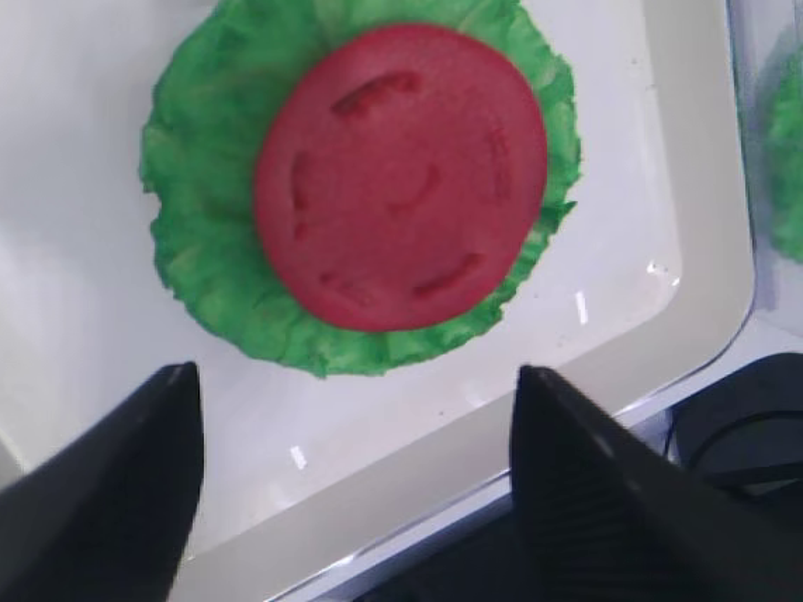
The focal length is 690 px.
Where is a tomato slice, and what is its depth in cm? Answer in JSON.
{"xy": [401, 166], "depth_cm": 17.7}
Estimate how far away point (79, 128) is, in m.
0.18
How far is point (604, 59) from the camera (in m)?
0.22
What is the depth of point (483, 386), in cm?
24.7
